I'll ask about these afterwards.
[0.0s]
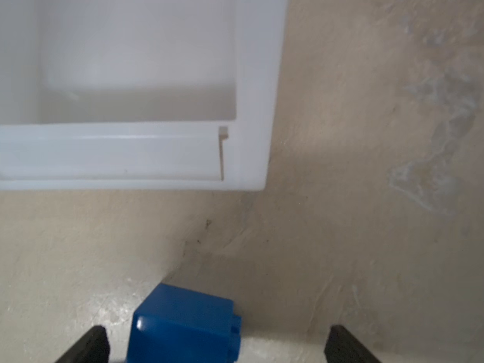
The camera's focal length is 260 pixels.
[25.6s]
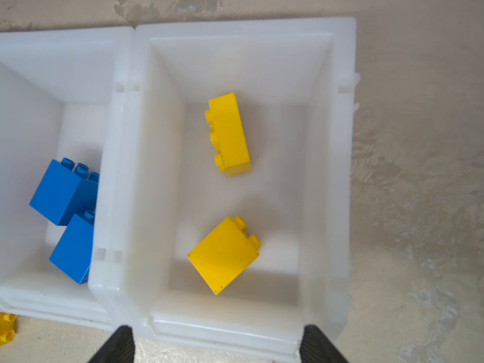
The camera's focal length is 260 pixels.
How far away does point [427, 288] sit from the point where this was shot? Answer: Approximately 19.2 centimeters.
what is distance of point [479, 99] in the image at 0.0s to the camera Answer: Approximately 12.7 centimeters.
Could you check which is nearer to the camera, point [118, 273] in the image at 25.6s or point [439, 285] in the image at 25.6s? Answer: Point [118, 273] in the image at 25.6s is the nearer one.
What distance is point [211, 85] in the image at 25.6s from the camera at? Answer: Depth: 19.0 centimeters.
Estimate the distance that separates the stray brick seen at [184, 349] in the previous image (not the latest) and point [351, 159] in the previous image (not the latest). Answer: About 10.5 centimeters.
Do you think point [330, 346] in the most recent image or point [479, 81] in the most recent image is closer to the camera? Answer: Pretty sure it's point [330, 346] in the most recent image.
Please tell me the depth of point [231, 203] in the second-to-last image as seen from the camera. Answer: 12.8 centimeters.
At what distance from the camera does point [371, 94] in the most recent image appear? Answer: About 21.5 centimeters.
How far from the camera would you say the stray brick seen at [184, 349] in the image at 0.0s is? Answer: 9.8 centimeters.
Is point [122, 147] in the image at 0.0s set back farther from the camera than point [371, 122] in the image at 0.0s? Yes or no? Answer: No
